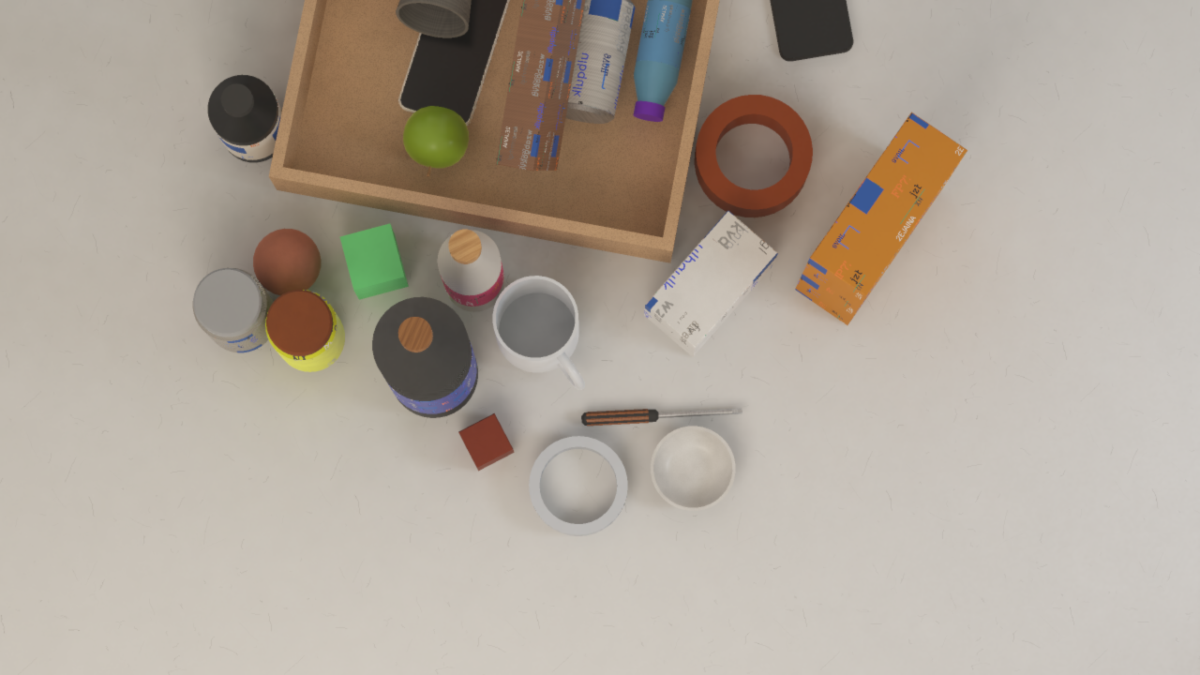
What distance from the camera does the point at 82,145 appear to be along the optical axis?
2970mm

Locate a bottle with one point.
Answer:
(246, 117)

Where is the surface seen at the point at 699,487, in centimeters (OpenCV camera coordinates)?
(9.8, 14.7, 292.4)

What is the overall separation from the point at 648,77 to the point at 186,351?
0.53m

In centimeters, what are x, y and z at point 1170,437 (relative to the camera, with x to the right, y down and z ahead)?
(56.4, 9.9, 293.5)

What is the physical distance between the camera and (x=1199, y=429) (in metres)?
2.94

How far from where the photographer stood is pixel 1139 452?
2.93 metres

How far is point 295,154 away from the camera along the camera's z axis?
9.733 ft

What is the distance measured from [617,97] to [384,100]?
236 mm

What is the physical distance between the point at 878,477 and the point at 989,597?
0.16 metres

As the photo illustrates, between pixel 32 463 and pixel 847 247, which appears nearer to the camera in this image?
pixel 847 247

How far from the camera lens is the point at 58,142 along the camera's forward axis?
2.97m

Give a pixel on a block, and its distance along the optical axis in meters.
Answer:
(374,262), 2.889 meters

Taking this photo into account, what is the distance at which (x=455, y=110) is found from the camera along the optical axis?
2.96m

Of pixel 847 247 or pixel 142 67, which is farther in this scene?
pixel 142 67

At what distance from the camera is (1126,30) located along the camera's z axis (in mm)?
2987

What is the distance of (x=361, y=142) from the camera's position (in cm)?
296.8

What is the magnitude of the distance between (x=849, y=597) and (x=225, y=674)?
0.62 meters
